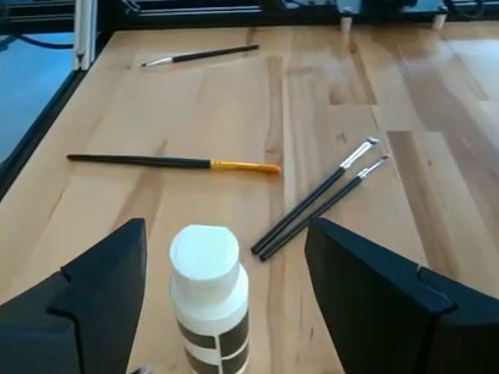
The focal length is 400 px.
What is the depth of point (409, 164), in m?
0.310
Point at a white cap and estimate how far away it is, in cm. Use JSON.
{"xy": [204, 245], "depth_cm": 15.2}
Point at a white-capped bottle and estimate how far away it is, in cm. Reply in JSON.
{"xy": [209, 281], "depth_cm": 14.3}
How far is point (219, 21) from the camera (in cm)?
52.5
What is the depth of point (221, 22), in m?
0.526
